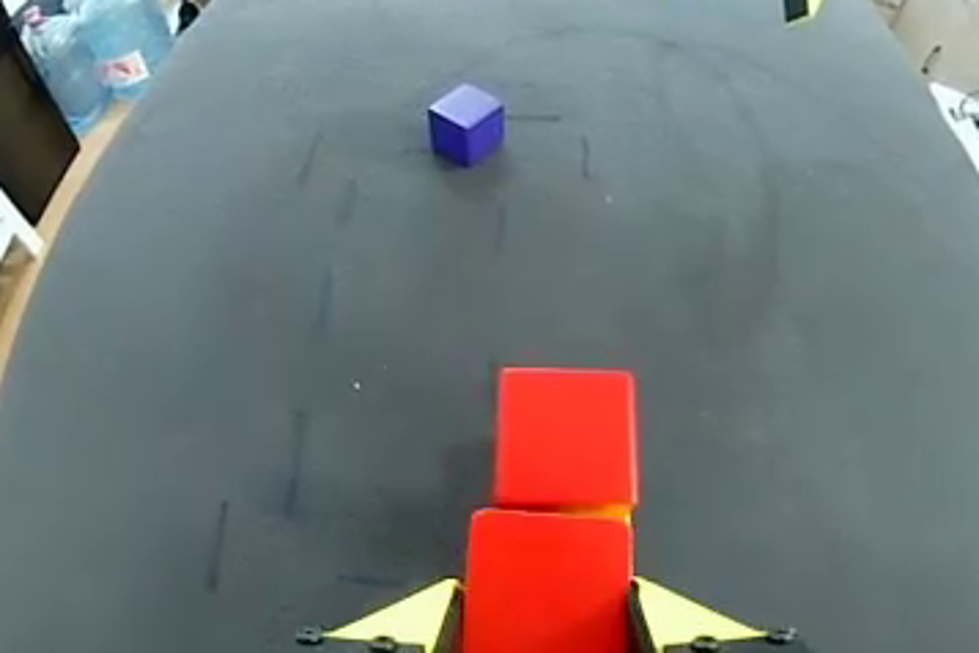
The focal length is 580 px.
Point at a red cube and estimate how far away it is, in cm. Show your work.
Location: (566, 423)
Opposite edges: (497, 438), (634, 438)
Apparent size = 634 - 497 = 137 px
True size ~ 3.0 cm
Depth = focal length * true size / apparent size = 580 * 3.0 / 137 = 12.7 cm
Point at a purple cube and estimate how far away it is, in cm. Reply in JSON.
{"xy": [470, 116], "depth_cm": 28.7}
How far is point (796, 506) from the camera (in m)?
0.243
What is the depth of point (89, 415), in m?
0.232
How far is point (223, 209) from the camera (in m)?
0.292
